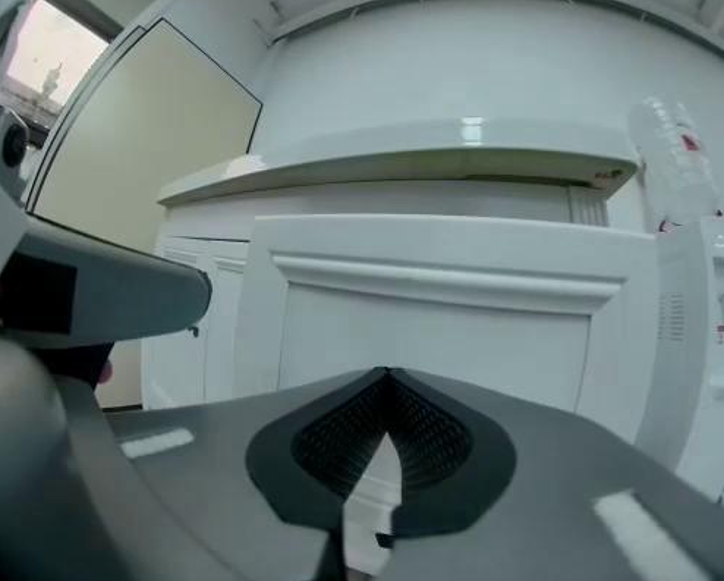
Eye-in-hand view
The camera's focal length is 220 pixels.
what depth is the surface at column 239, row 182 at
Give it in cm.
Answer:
Approx. 34.5 cm.
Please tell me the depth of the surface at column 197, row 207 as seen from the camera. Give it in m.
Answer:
Approx. 0.450 m.
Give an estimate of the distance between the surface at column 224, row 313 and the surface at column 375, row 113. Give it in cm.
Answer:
Approx. 98.8 cm.
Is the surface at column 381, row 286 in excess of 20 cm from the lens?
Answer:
No.
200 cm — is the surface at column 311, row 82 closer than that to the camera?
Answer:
Yes.
